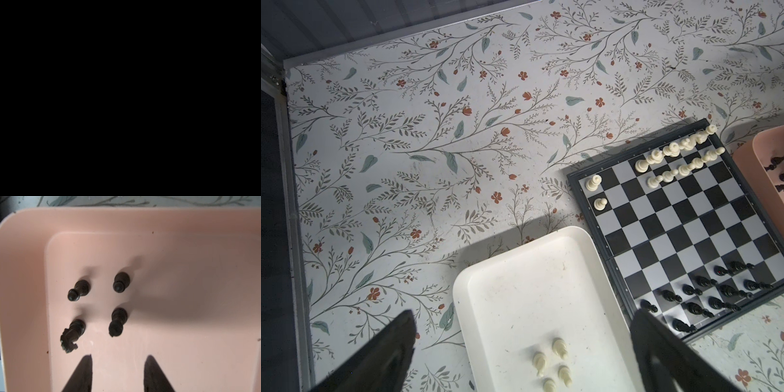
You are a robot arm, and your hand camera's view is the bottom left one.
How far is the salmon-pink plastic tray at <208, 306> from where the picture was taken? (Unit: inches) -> 5.0 inches
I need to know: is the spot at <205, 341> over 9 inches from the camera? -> no
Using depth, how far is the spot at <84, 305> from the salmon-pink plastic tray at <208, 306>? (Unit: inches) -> 3.8 inches
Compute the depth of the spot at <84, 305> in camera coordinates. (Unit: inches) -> 5.2 inches
